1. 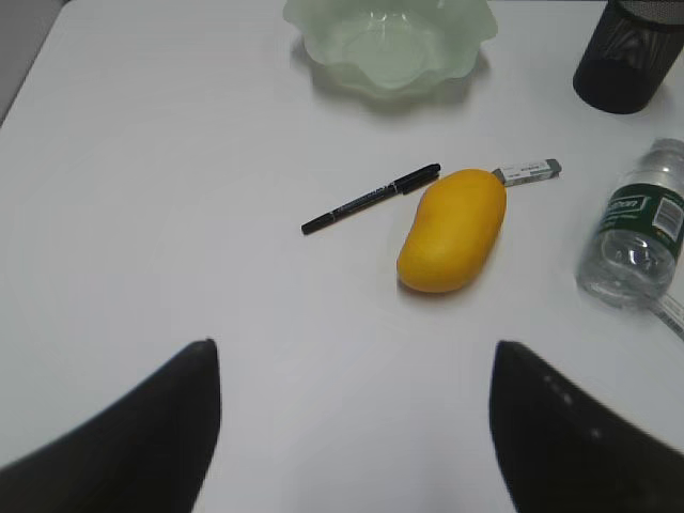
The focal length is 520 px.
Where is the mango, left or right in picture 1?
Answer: Right.
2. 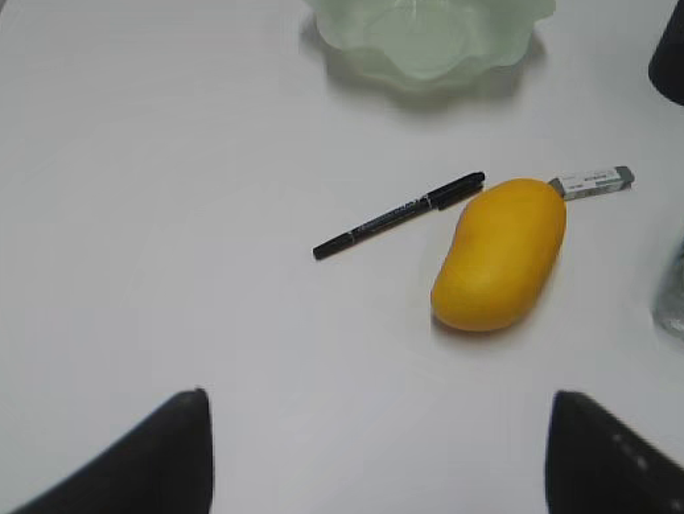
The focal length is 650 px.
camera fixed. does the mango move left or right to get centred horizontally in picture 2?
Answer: Left.
